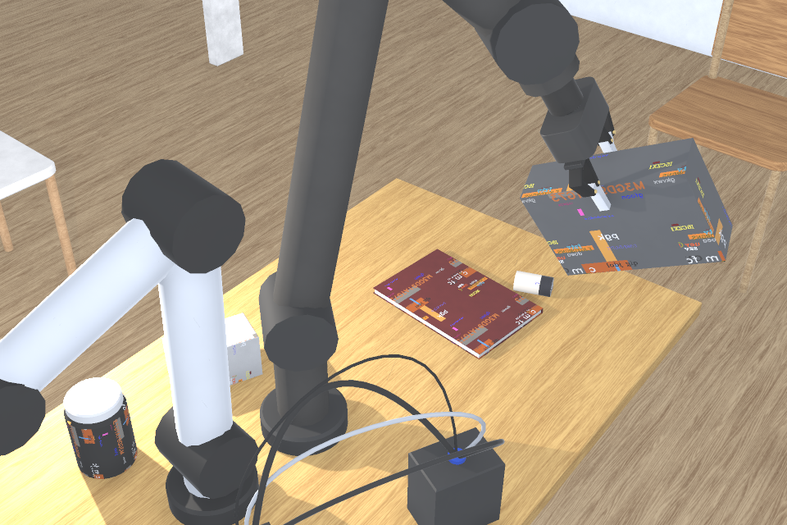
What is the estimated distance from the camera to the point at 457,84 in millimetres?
4072

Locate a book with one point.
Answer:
[458, 303]

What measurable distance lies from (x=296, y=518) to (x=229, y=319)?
0.457 m

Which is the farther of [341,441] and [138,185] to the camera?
[341,441]

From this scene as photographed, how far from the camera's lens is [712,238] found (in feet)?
3.747

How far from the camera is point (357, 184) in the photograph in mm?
3413

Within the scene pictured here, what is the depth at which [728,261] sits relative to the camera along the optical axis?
3052 millimetres

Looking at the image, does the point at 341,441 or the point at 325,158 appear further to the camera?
the point at 341,441

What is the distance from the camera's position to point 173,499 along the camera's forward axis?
3.860 ft

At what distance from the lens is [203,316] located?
1.020 metres

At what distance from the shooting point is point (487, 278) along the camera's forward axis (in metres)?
1.582

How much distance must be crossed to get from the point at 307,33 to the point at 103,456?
139.48 inches

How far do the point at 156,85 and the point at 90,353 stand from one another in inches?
66.87

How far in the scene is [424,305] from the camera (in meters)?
1.523

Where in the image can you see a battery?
[533,284]

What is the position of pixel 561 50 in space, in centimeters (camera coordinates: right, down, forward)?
(17.7, -22.4, 100.5)

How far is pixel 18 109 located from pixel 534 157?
208.2 centimetres

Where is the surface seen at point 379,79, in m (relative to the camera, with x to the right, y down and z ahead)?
(-0.062, -0.790, 4.105)

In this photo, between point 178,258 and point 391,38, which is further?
point 391,38
